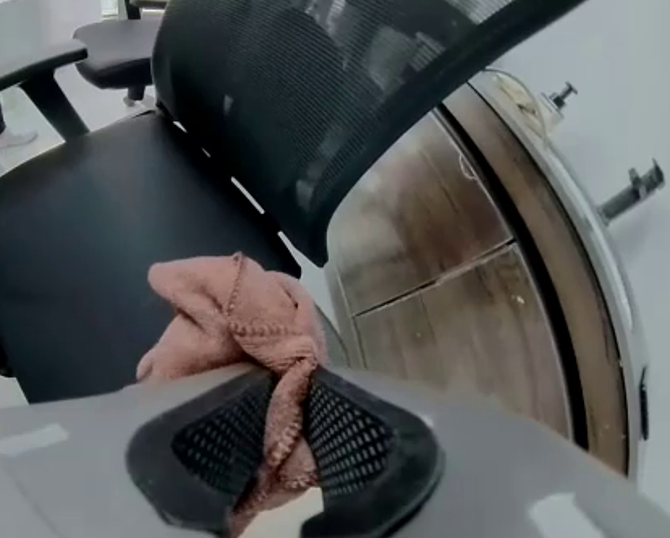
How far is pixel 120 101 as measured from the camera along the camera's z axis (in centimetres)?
76.5

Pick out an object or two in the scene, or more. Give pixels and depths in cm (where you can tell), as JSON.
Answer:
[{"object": "pink cloth", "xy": [235, 320], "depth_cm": 10.4}, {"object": "mesh backrest", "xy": [373, 4]}]

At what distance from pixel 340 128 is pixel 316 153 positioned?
0.122 ft

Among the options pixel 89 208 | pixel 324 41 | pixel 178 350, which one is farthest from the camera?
pixel 89 208

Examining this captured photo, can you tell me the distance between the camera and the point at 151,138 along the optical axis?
334 millimetres

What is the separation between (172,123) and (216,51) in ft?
0.762

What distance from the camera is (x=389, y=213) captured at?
0.508 metres

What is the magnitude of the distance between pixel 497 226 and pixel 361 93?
0.259 m

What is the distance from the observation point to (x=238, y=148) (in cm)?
29.0

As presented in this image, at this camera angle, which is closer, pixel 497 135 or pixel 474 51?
pixel 474 51

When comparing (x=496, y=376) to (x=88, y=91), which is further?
(x=88, y=91)

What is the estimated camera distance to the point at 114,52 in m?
0.340

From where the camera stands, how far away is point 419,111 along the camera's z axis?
0.185 m

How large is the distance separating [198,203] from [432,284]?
416mm

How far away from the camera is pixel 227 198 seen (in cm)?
36.6

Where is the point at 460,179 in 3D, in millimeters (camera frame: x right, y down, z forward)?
(203, -137, 359)

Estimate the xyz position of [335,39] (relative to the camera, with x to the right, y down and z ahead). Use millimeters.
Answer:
(9, -206, 168)

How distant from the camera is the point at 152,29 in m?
0.457
